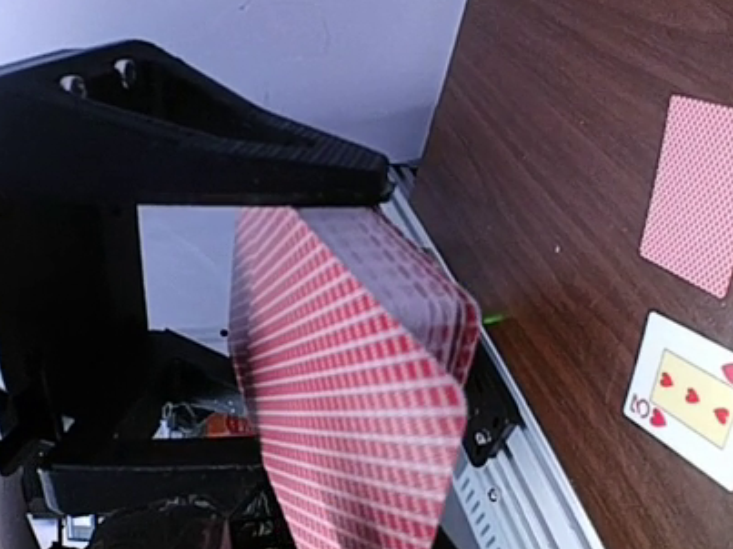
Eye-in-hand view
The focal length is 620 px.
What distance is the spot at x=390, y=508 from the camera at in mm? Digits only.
76
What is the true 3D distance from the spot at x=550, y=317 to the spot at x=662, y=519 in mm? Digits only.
153
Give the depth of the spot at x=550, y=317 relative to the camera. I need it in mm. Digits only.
398
